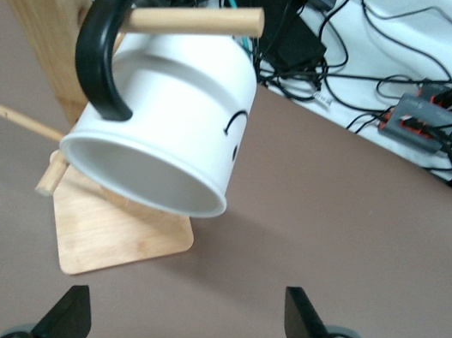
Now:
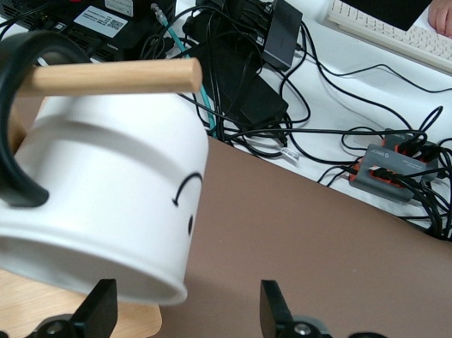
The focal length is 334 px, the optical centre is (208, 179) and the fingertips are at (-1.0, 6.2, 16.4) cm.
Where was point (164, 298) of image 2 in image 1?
[207, 210]
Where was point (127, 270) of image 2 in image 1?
[185, 178]
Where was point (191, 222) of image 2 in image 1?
[235, 151]
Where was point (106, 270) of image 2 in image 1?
[167, 179]
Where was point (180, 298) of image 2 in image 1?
[220, 210]
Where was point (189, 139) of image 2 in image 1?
[243, 77]
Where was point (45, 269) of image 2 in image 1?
[116, 176]
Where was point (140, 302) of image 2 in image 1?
[183, 214]
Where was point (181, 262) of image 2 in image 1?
[224, 180]
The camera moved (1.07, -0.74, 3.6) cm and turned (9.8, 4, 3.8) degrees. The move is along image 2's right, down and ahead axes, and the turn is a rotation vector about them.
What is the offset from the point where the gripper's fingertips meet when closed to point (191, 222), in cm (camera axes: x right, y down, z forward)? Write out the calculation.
Same point in image 1: (235, 151)
Lens distortion: small
Without the rotation = (235, 151) rotated by (-9.8, -4, -3.8) degrees = (212, 207)
Shift in x = 212 - 191 = 21 px
Pixels from centre = 212 - 208 = 4 px
Depth = (focal length * move right - pixels from centre * move ahead) / shift = (334 * 1.07 - 4 * 3.6) / 21 = (357.38 - 14.4) / 21 = 342.98 / 21 = 16.3 cm
Right of the camera = (x - centre x) * depth / focal length = (191 - 208) * 16.3 / 334 = -0.8 cm
Down from the camera = (y - centre y) * depth / focal length = (222 - 179) * 16.3 / 334 = 2.1 cm
From the fingertips = (right, down, depth) - fingertips = (-0.8, 2.1, 16.3) - (-1.0, 6.2, 16.4) = (0.2, -4.1, -0.1) cm
Would the fingertips close on that exact spot? no
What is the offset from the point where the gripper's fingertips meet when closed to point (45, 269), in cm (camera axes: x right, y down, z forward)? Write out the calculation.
Same point in image 1: (116, 176)
Lens distortion: small
Without the rotation = (116, 176) rotated by (-9.8, -4, -3.8) degrees = (91, 241)
Shift in x = 91 - 45 = 46 px
Pixels from centre = 91 - 208 = -117 px
Depth = (focal length * move right - pixels from centre * move ahead) / shift = (334 * 1.07 - (-117) * 3.6) / 46 = (357.38 - (-421.2)) / 46 = 778.58 / 46 = 16.9 cm
Right of the camera = (x - centre x) * depth / focal length = (45 - 208) * 16.9 / 334 = -8.2 cm
Down from the camera = (y - centre y) * depth / focal length = (269 - 179) * 16.9 / 334 = 4.6 cm
From the fingertips = (right, down, depth) - fingertips = (-8.2, 4.6, 16.9) - (-1.0, 6.2, 16.4) = (-7.2, -1.6, 0.5) cm
Would the fingertips close on that exact spot? no
